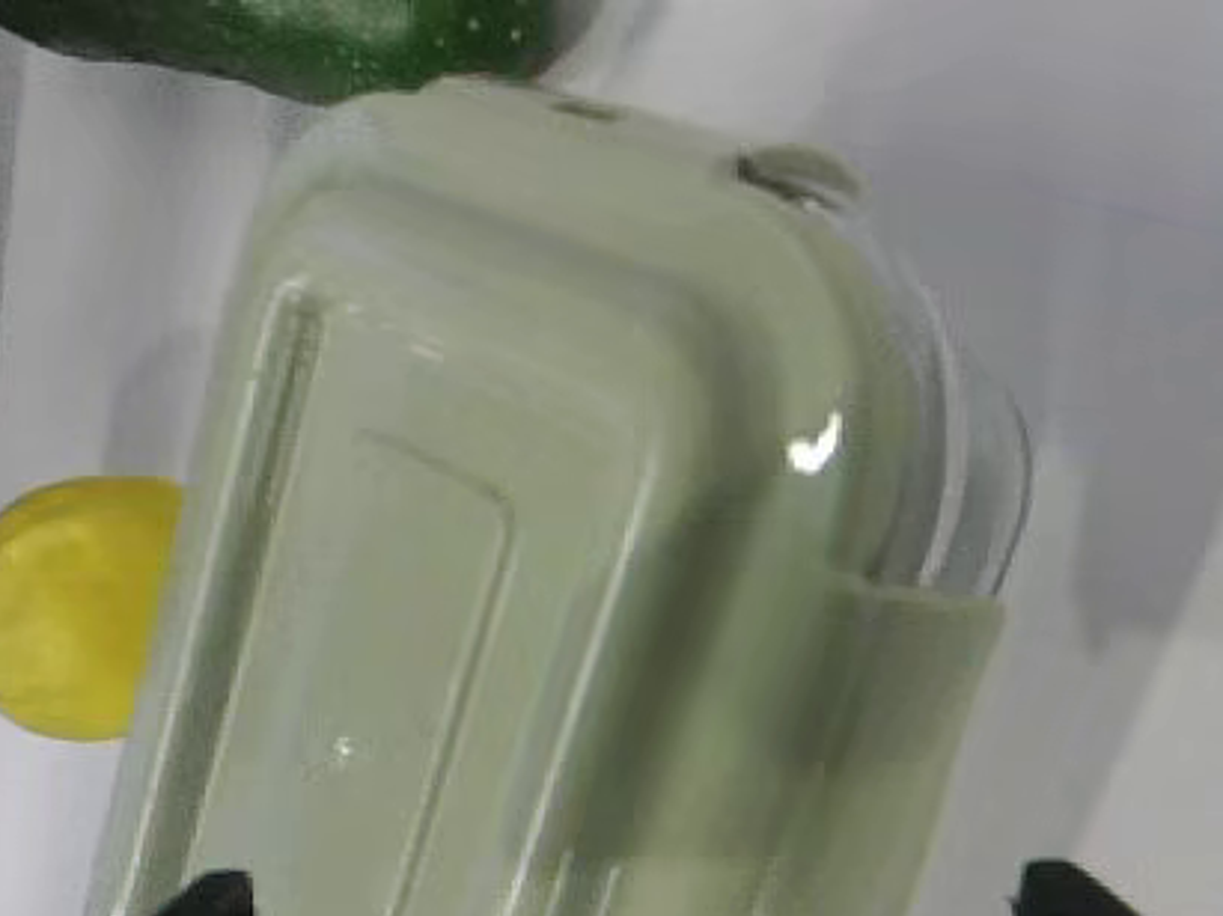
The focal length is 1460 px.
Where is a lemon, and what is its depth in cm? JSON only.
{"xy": [61, 581], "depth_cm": 24.8}
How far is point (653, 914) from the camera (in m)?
0.138
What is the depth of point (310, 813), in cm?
16.8
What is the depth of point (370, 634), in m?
0.161
